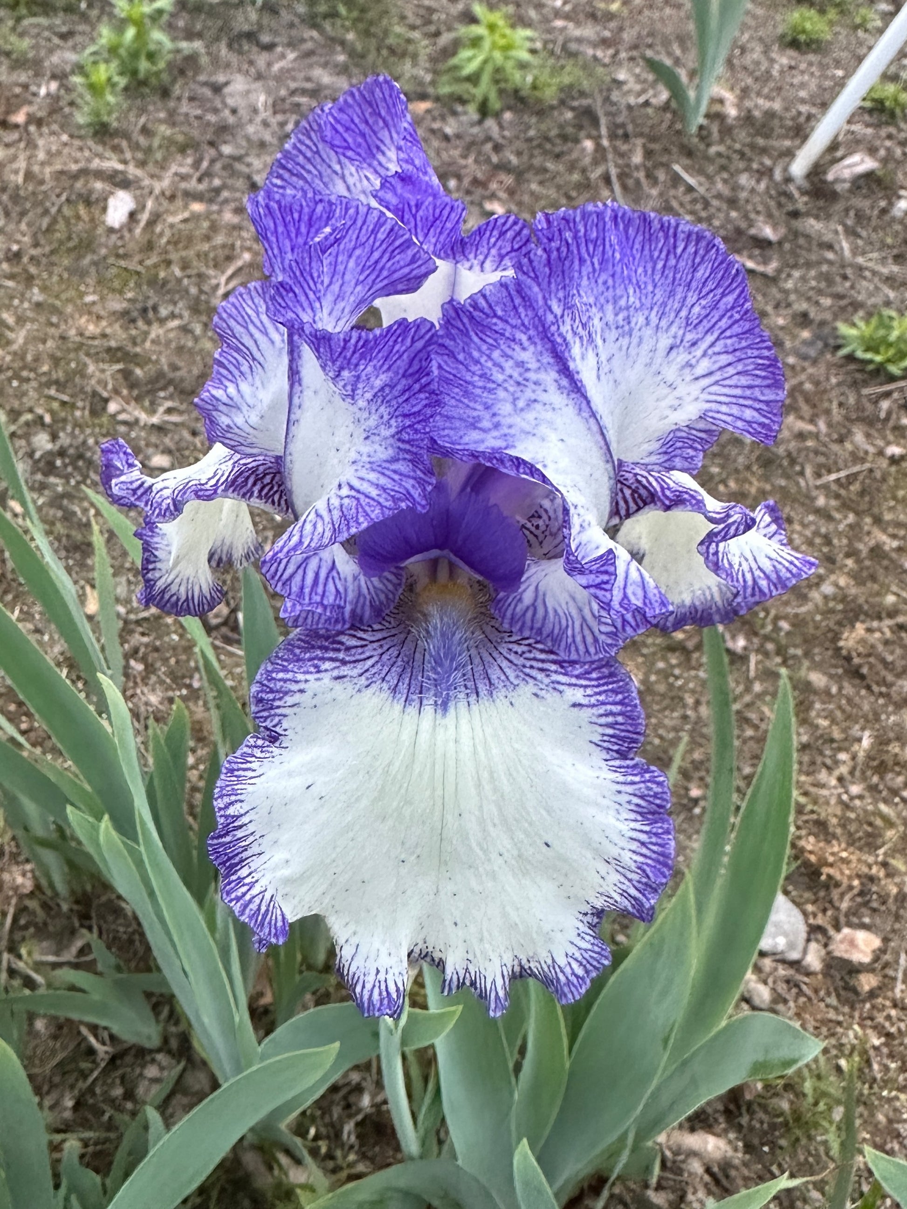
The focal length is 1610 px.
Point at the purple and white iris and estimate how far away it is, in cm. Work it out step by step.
Pixel: (458, 556)
Edge pixels: (393, 85), (451, 984)
Apparent span = sqrt((451 - 393)**2 + (984 - 85)**2) = 901 px
True span ~ 15.5 cm
Depth = focal length * true span / apparent span = 1610 * 15.5 / 901 = 27.7 cm
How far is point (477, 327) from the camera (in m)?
0.260
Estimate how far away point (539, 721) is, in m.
0.278
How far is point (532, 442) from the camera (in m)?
0.263
